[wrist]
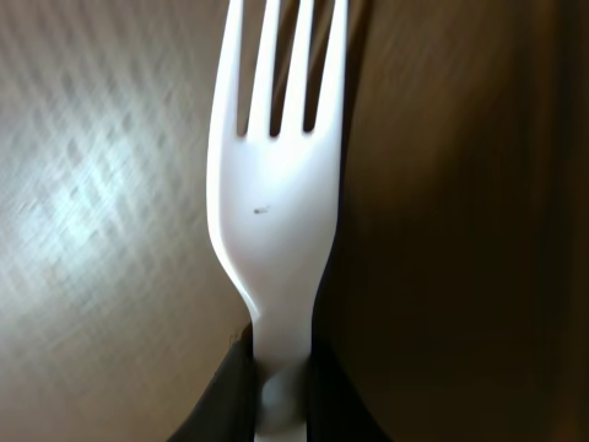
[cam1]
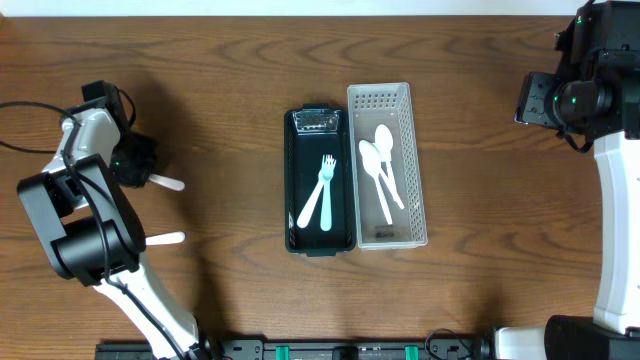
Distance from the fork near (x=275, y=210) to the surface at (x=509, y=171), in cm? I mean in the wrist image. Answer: 4.7 cm
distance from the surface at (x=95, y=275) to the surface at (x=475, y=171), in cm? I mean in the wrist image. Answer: 8.5 cm
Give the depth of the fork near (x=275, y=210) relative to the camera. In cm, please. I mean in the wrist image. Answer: 8.2 cm
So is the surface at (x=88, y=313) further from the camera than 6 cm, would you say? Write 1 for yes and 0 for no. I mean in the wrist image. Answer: 1
